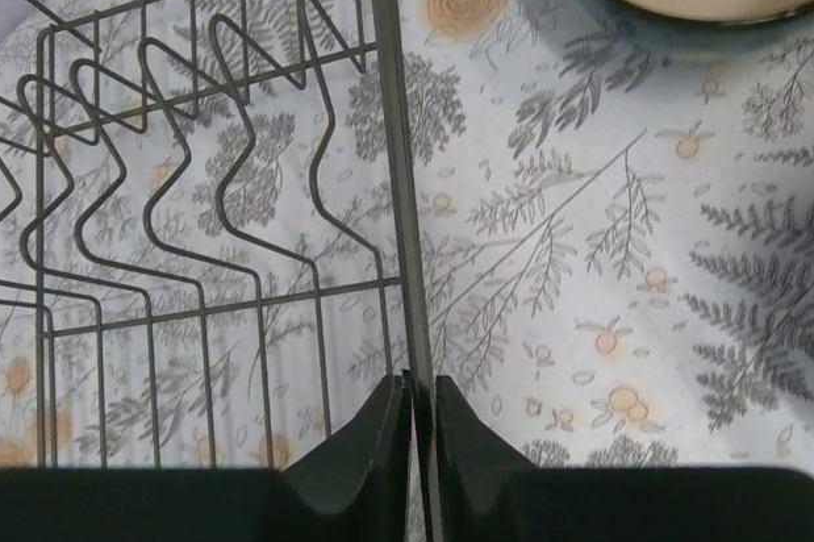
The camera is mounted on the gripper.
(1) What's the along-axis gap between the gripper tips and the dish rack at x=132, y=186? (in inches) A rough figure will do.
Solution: about 7 in
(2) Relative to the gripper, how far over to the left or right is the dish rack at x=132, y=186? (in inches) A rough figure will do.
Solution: 6 in left
